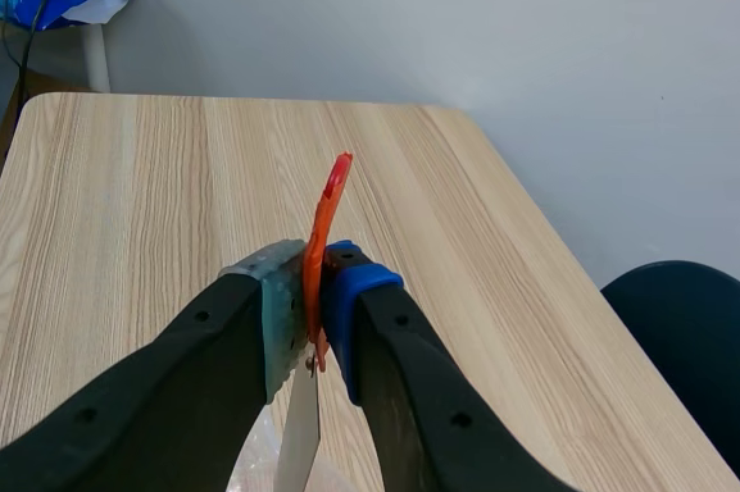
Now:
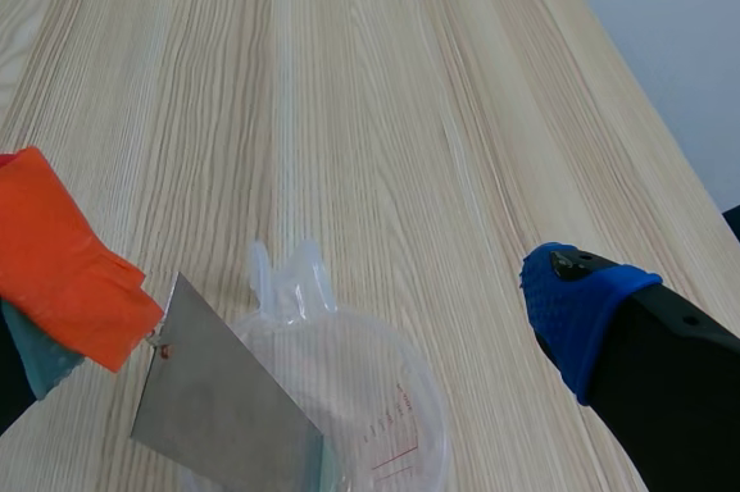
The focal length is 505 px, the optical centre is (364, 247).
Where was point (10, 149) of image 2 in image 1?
[16, 348]
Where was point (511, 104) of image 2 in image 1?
[418, 228]
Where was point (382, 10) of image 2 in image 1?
[305, 165]
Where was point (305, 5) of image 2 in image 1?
[241, 173]
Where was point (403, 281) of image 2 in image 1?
[344, 402]
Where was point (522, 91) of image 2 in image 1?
[427, 215]
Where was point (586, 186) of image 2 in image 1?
[486, 289]
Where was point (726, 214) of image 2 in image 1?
[603, 290]
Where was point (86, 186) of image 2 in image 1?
[81, 369]
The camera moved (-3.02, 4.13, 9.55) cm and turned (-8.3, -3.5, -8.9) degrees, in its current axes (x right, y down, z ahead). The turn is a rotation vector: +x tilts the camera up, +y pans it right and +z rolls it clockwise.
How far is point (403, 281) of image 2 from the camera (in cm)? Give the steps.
In image 1: (344, 402)
Lens distortion: small
Without the rotation = (344, 402) rotated by (8.3, 3.5, 8.9) degrees = (358, 323)
Disparity in x = 358 - 403 = -45 px
Pixels from centre = 358 - 364 = -6 px
Depth = (focal length · move right - pixels from centre · move ahead) / disparity = (505 · (-3.02) - (-6) · 9.55) / (-45) = (-1525.1 - (-57.3)) / (-45) = -1467.8 / (-45) = 32.6 cm
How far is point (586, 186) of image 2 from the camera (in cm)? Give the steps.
In image 1: (486, 289)
Lens distortion: small
Without the rotation = (486, 289) rotated by (8.3, 3.5, 8.9) degrees = (516, 237)
Disparity in x = 516 - 586 = -70 px
Pixels from centre = 516 - 364 = 152 px
Depth = (focal length · move right - pixels from centre · move ahead) / disparity = (505 · (-3.02) - 152 · 9.55) / (-70) = (-1525.1 - 1451.6) / (-70) = -2976.7 / (-70) = 42.5 cm
